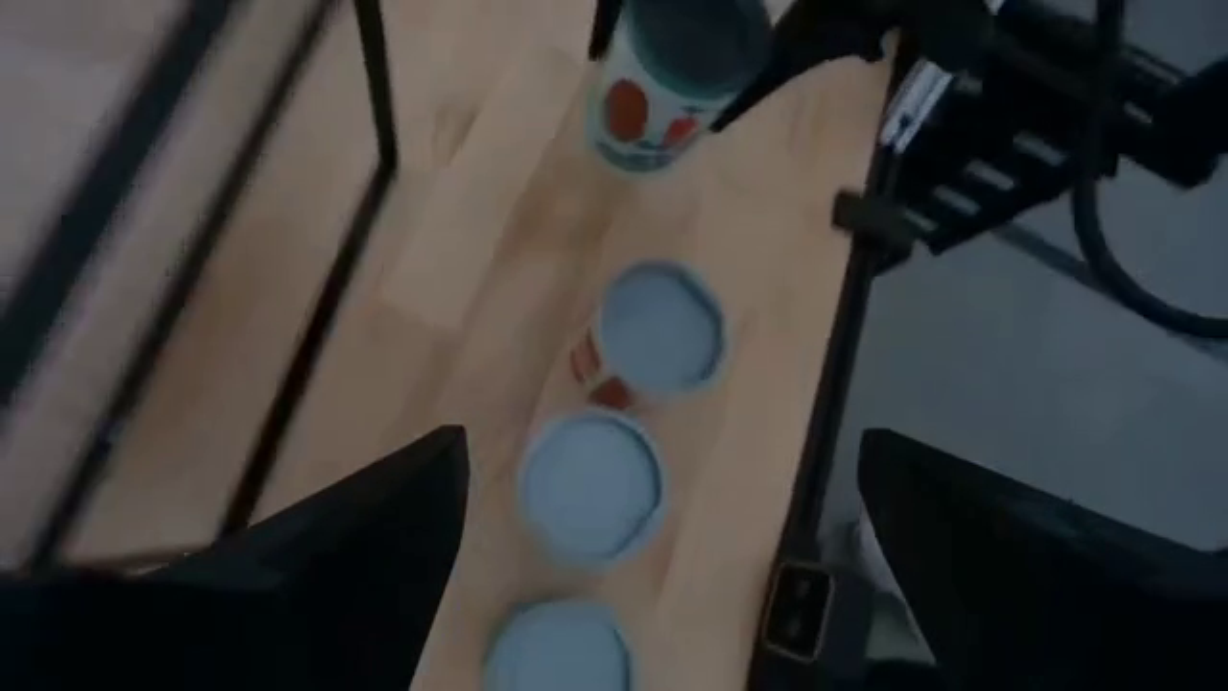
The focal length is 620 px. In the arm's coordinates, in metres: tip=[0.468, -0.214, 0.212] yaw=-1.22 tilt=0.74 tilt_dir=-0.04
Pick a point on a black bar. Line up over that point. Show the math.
Black bar: pixel (100, 192)
Going straight down, the gripper lands at: (497, 524)
Error right in the image ~ -0.108 m
Error up in the image ~ 0.052 m
Image right, in the arm's axes = (cos(yaw), sin(yaw)) = (cos(-1.22), sin(-1.22)) = (0.344, -0.939)
Image up, in the arm's axes = (-sin(yaw), cos(yaw)) = (0.939, 0.344)
Move = error right * image right + error up * image up = -0.108 * (0.344, -0.939) + 0.052 * (0.939, 0.344) = (0.012, 0.119) m
Target = tip + move = (0.468, -0.214) + (0.012, 0.119) = (0.480, -0.095) m
Distance to move = sqrt(0.012**2 + 0.119**2) = 0.120 m
Already lined up (within 0.02 m)? 0.120 >= 0.02, so no
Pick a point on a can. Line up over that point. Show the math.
Can: pixel (687, 45)
Going straight down, the gripper lands at: (497, 524)
Error right in the image ~ 0.048 m
Error up in the image ~ 0.186 m
Image right, in the arm's axes = (cos(yaw), sin(yaw)) = (cos(-1.22), sin(-1.22)) = (0.344, -0.939)
Image up, in the arm's axes = (-sin(yaw), cos(yaw)) = (0.939, 0.344)
Move = error right * image right + error up * image up = 0.048 * (0.344, -0.939) + 0.186 * (0.939, 0.344) = (0.191, 0.019) m
Target = tip + move = (0.468, -0.214) + (0.191, 0.019) = (0.659, -0.195) m
Distance to move = sqrt(0.191**2 + 0.019**2) = 0.192 m
Already lined up (within 0.02 m)? 0.192 >= 0.02, so no
